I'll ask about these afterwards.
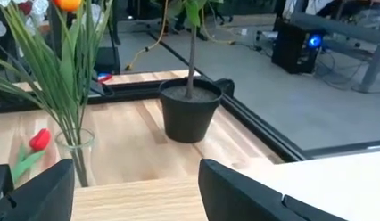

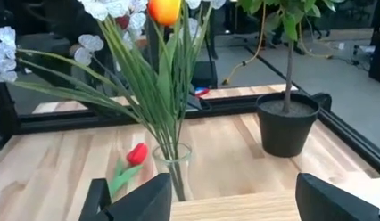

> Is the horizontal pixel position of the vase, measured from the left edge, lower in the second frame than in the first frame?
no
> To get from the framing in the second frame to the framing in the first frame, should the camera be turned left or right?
right
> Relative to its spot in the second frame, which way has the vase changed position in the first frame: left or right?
left
